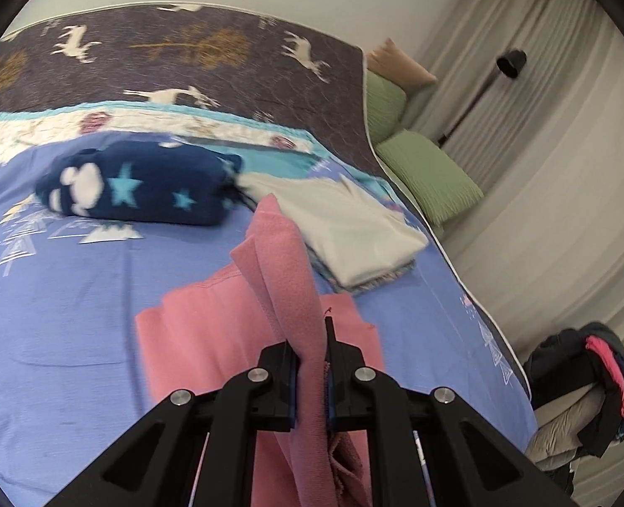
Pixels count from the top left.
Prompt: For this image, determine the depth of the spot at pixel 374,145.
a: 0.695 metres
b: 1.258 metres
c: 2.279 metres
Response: b

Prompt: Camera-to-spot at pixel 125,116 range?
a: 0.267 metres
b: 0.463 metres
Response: b

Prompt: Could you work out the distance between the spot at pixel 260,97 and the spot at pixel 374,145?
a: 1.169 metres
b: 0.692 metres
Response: b

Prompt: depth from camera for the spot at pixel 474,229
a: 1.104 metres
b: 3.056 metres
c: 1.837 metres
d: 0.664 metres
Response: a

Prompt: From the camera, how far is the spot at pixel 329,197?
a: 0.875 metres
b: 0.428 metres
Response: b

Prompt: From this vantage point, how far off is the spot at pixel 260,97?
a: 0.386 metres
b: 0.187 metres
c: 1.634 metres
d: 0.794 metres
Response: d

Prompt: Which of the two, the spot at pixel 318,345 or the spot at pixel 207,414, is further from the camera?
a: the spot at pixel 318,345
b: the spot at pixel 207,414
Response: a

